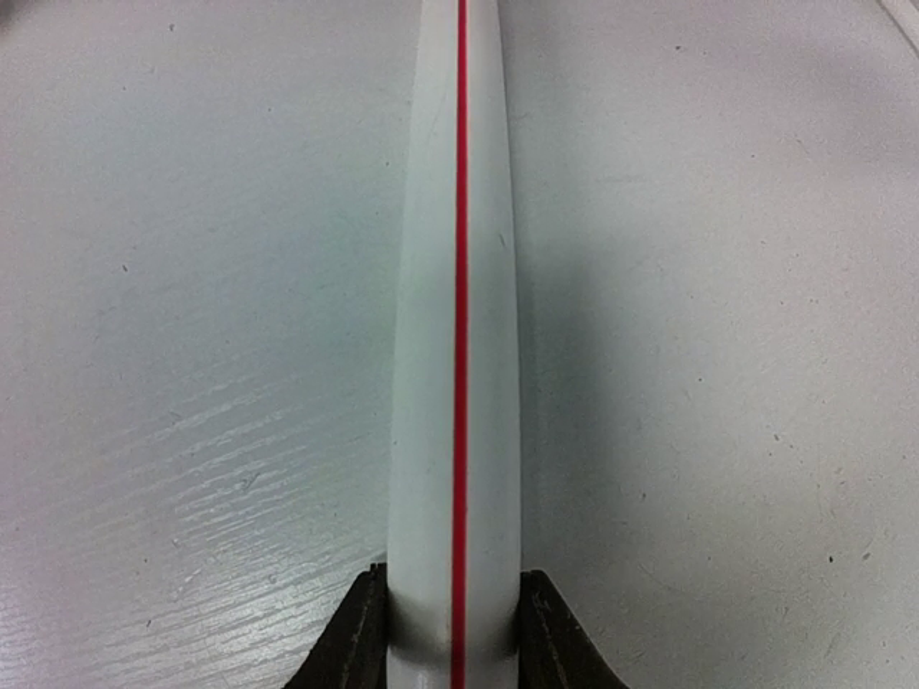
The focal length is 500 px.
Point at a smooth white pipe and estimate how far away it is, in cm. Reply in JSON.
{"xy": [454, 556], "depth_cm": 9.0}
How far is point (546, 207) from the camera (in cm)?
12.8
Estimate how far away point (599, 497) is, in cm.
10.5
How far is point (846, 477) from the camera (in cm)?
11.0
